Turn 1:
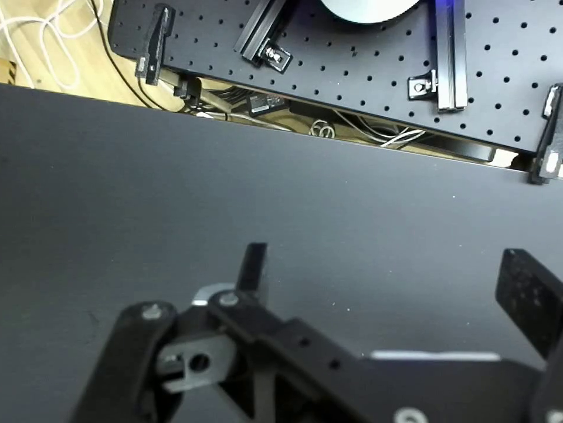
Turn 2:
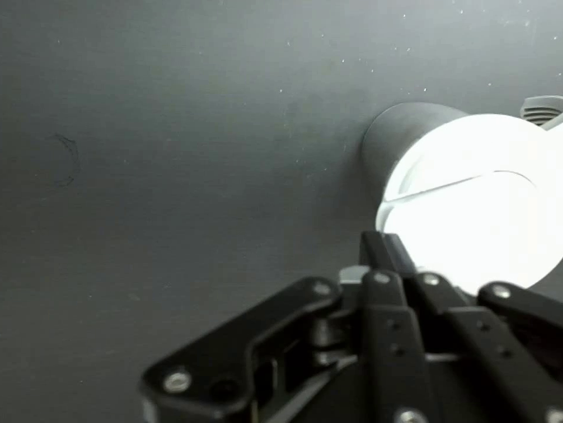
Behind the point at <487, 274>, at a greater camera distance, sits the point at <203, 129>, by 25.6 centimetres.
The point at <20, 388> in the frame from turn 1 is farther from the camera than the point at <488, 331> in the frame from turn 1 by 23.1 centimetres.
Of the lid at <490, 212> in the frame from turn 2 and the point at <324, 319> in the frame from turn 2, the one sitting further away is the lid at <490, 212> in the frame from turn 2.
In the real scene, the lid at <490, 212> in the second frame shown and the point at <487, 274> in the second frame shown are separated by 2.9 centimetres, point to point.
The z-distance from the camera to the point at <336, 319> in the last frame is 12.0 centimetres.
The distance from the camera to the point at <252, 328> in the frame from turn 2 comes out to 10.3 centimetres.
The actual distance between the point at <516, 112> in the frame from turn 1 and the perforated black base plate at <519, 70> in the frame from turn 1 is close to 4.5 centimetres.
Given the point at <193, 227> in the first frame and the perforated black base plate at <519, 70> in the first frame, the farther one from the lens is the point at <193, 227> in the first frame.
